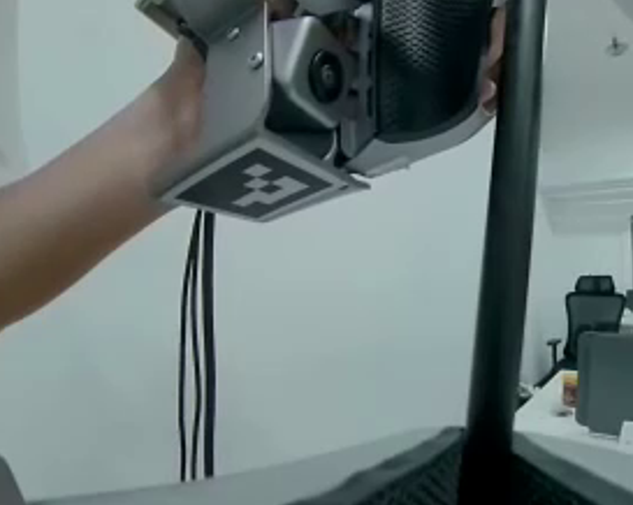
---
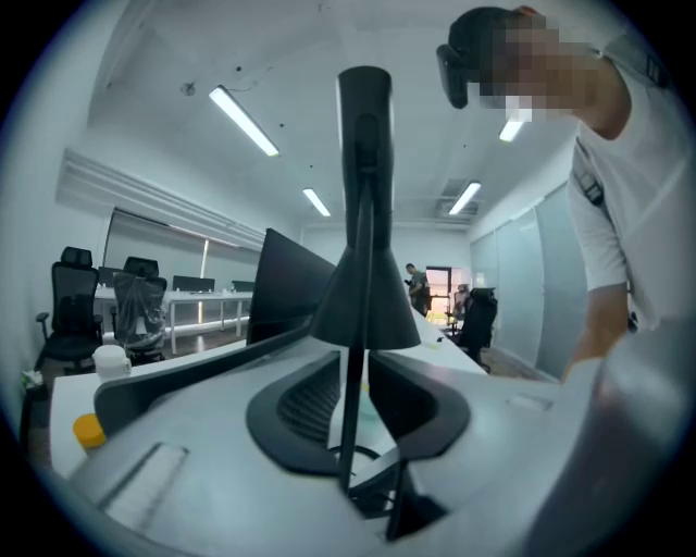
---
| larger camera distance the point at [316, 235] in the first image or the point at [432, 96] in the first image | point at [316, 235] in the first image |
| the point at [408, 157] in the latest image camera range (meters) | 2.78 |
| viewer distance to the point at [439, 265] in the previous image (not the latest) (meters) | 1.85 |
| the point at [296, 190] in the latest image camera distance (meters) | 3.76 |
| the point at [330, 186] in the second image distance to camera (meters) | 3.73 |
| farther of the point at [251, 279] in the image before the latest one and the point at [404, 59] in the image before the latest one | point at [251, 279] in the image before the latest one |
